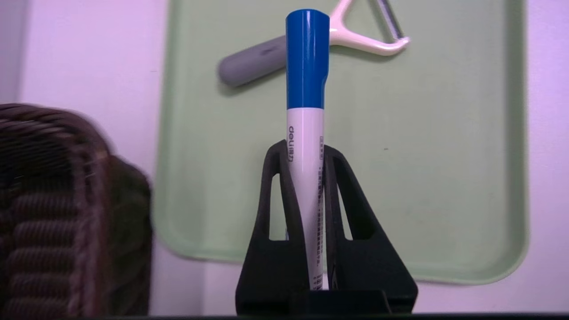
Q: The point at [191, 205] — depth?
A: 23.9 cm
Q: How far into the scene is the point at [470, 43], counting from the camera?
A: 20.4 cm
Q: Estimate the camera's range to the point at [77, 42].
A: 28.4 cm
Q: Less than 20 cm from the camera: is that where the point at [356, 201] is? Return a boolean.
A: true
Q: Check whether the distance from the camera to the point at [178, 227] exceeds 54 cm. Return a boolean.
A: false
